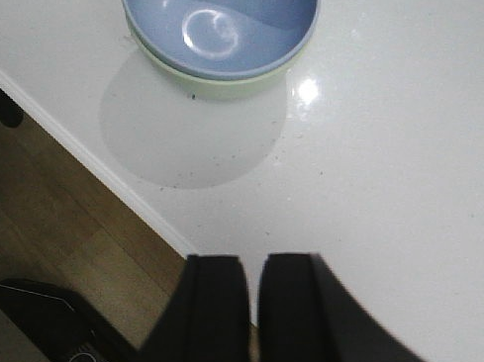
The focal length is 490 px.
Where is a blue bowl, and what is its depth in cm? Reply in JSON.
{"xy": [221, 4], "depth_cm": 39.1}
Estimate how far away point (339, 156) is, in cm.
36.6
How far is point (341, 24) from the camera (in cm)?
41.8
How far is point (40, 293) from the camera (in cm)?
97.9
